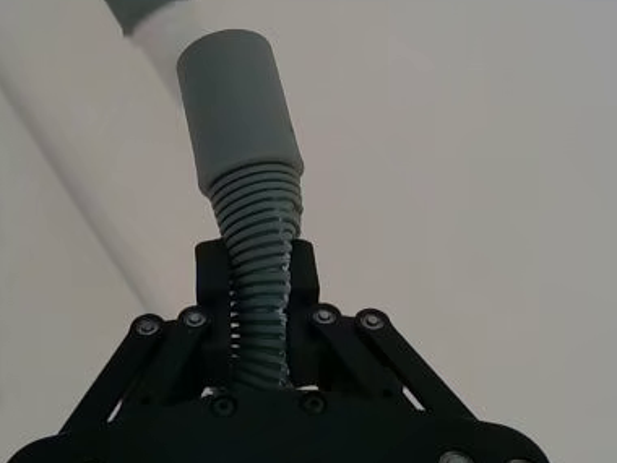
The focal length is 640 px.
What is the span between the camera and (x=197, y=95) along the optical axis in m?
0.157

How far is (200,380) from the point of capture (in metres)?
0.144

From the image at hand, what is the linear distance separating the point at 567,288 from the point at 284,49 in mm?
214

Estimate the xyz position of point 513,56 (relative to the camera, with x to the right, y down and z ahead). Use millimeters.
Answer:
(122, -106, 394)

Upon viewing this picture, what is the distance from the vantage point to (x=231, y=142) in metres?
0.154

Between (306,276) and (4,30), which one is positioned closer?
(306,276)

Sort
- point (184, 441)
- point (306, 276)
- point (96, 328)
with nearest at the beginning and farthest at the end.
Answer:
point (184, 441)
point (306, 276)
point (96, 328)

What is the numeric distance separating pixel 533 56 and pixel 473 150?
0.069 meters

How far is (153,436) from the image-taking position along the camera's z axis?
10.8cm

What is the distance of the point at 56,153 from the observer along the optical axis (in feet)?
1.137

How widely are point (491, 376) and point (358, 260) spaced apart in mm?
97

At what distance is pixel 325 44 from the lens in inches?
14.94

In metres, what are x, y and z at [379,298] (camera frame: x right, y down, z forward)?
(0.039, 0.037, 0.378)

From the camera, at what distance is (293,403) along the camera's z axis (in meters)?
0.116

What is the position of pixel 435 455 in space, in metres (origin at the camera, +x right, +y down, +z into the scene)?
(0.020, 0.036, 0.110)

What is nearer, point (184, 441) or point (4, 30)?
point (184, 441)

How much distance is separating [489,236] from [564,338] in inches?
2.80

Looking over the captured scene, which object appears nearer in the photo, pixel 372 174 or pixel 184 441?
pixel 184 441

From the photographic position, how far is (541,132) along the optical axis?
392 millimetres

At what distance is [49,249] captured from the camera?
30.8 centimetres

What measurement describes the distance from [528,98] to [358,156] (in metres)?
0.108

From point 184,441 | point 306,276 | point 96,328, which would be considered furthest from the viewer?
point 96,328

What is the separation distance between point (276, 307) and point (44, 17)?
0.327 meters
